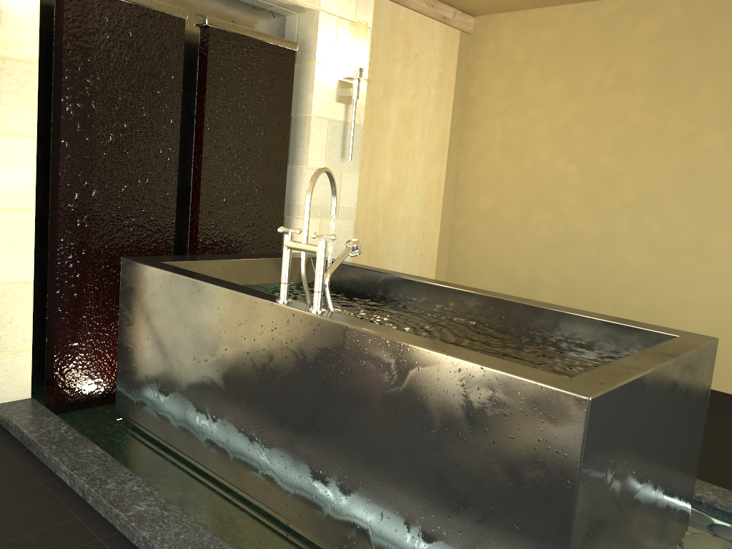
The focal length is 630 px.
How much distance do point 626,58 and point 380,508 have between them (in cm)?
398

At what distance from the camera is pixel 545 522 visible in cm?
146

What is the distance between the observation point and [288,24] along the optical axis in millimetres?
3927

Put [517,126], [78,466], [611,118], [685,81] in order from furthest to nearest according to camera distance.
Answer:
1. [517,126]
2. [611,118]
3. [685,81]
4. [78,466]

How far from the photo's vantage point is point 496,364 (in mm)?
1569

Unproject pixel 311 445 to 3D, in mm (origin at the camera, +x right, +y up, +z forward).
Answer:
(-172, -569, 1993)

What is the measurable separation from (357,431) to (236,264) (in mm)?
1400

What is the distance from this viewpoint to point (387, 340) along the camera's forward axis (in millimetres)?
1765

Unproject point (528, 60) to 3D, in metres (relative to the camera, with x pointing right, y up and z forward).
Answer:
(1.31, 1.64, 5.10)

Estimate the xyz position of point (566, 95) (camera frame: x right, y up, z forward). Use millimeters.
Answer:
(1548, 1308, 4894)

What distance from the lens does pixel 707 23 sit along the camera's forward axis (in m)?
4.22

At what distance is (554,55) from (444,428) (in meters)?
4.09

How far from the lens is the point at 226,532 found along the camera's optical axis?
2.04m

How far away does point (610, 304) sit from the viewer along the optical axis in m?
4.72

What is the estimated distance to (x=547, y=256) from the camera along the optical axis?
5047 millimetres

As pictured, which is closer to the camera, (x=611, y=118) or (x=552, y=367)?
(x=552, y=367)

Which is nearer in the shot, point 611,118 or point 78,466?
point 78,466

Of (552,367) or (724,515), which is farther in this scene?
(724,515)

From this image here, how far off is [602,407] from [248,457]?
1274 mm

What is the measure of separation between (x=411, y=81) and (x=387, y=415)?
12.1ft

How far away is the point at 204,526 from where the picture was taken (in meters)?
1.95

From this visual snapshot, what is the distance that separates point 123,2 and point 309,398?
6.83 ft

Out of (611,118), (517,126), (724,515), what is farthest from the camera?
(517,126)
